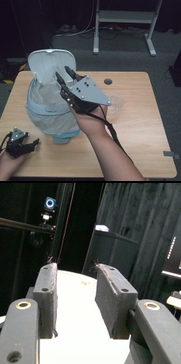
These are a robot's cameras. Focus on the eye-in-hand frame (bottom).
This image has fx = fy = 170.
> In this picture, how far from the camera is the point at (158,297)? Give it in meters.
1.962 meters
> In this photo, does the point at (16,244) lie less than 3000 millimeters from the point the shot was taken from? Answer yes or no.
yes
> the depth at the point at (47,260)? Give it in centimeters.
149.3 centimeters
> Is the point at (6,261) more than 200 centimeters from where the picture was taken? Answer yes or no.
no
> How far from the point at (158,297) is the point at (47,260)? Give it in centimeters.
125.5 centimeters
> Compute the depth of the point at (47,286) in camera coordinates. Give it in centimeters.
8.1 centimeters
